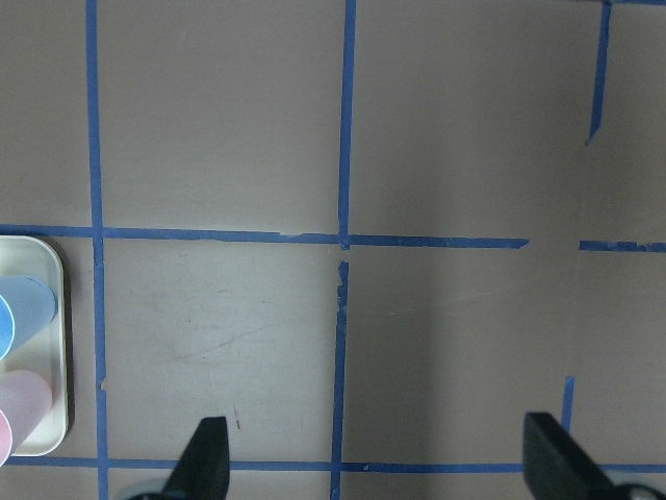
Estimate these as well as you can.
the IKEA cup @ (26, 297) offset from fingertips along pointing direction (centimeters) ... 25.7
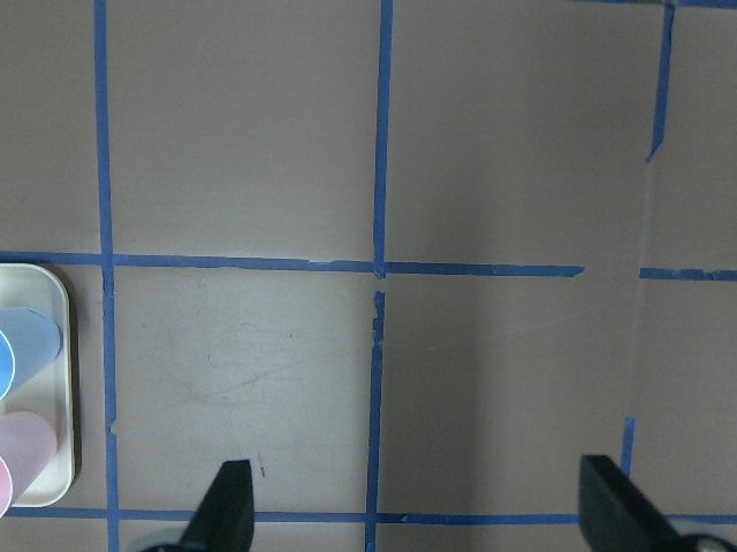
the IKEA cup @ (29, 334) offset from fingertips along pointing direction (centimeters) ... 25.6
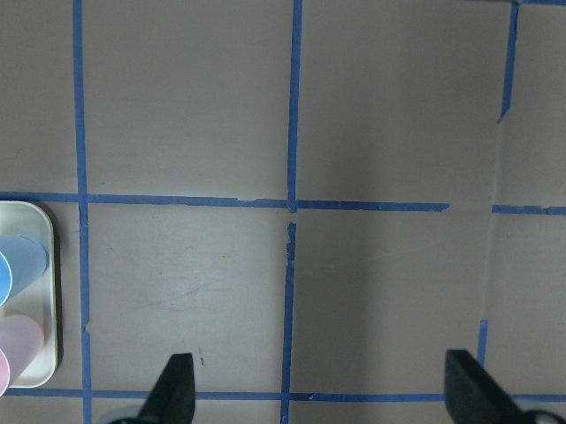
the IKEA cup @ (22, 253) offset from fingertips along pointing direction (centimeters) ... 25.7
